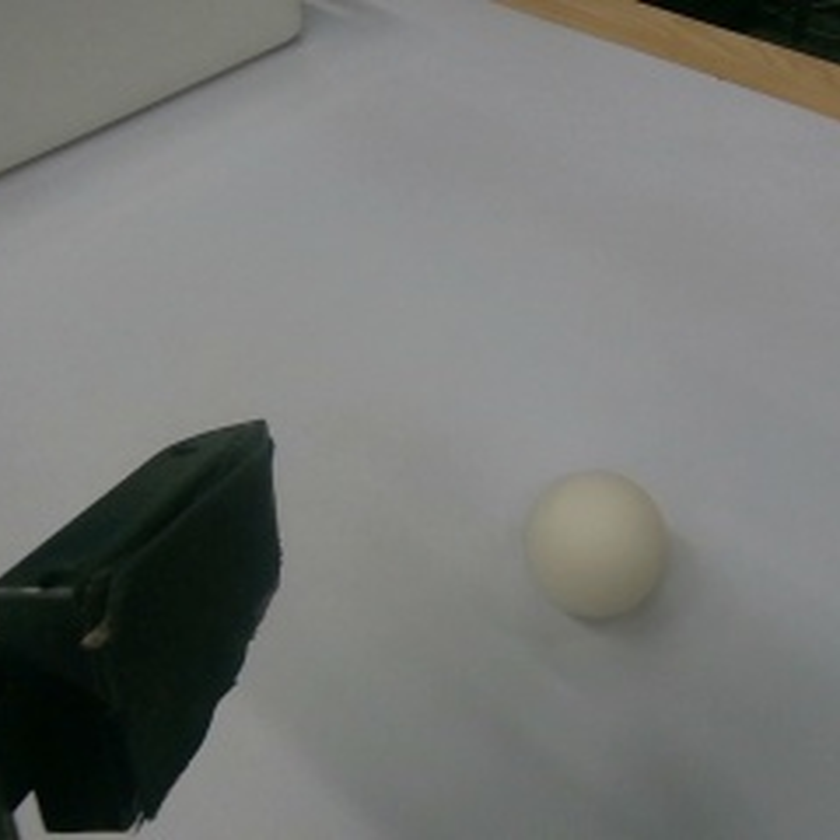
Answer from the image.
Q1. Would the cream-white ball go between two walls 2 centimetres apart? Write 1 for yes and 0 for no.
A1. 0

Q2. How far off is the cream-white ball from whoever took this picture (cm)? Roughly is fine. Say it as you would aloud.
A2. twenty centimetres

